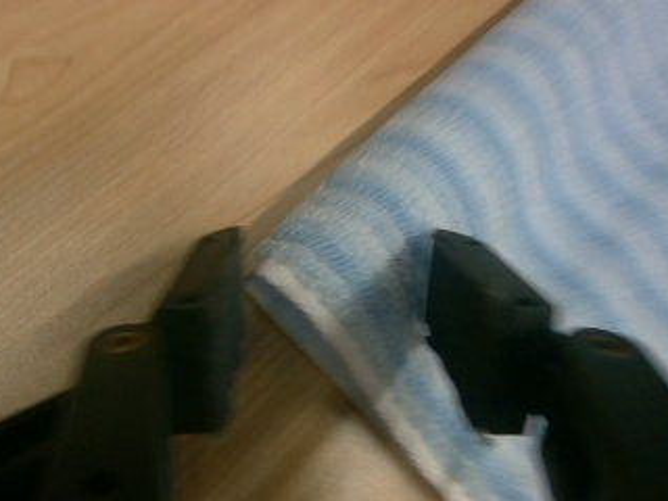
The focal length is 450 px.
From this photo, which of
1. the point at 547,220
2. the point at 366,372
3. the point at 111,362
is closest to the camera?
the point at 111,362

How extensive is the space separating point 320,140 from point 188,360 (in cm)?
8.7

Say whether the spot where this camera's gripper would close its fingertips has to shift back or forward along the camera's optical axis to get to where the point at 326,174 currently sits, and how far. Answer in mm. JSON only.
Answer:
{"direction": "forward", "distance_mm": 24}

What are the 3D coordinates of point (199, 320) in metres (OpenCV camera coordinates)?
(-0.022, 0.011, 0.071)

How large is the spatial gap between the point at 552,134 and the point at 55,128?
15.3 cm

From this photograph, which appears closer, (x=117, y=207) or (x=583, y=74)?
(x=117, y=207)

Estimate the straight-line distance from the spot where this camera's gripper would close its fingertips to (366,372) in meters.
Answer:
0.026

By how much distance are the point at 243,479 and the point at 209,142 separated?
89 mm

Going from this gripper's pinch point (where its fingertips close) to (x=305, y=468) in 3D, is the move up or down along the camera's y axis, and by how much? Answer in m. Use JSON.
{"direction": "down", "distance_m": 0.048}

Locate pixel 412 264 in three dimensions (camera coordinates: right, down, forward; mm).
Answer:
(18, 3, 107)

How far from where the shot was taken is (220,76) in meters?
0.135

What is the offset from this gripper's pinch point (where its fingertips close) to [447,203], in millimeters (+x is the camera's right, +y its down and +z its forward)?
(29, -20, 5)

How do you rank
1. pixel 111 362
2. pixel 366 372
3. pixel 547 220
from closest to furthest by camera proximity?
pixel 111 362 → pixel 366 372 → pixel 547 220

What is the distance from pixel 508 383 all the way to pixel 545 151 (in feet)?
0.333

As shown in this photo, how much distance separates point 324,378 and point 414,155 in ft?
0.201

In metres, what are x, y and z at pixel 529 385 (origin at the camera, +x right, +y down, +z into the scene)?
(0.032, 0.022, 0.078)

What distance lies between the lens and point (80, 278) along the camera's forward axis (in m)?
0.109

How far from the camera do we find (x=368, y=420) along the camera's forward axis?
102 mm

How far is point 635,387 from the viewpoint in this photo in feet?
0.212

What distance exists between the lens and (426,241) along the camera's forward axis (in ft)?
0.367

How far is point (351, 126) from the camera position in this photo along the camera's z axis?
14.4cm

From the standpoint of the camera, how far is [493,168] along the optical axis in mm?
133

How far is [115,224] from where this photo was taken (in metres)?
0.115

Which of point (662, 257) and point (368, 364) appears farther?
point (662, 257)

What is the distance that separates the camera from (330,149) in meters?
0.140

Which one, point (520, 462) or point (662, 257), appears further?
point (662, 257)

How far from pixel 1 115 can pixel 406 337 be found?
0.119 metres
